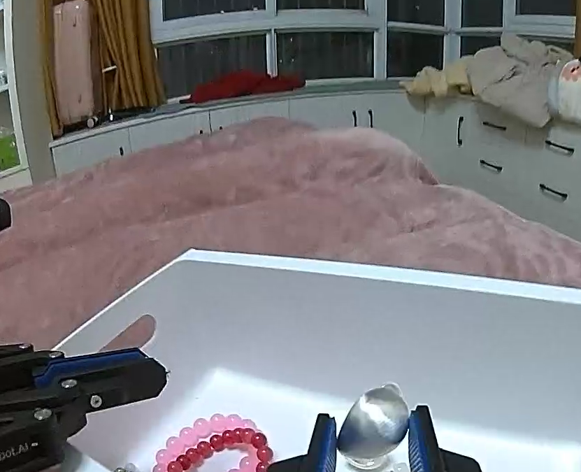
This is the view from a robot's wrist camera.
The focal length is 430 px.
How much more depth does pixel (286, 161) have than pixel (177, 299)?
14.5 in
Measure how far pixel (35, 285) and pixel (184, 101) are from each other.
70.9 in
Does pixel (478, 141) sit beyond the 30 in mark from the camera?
yes
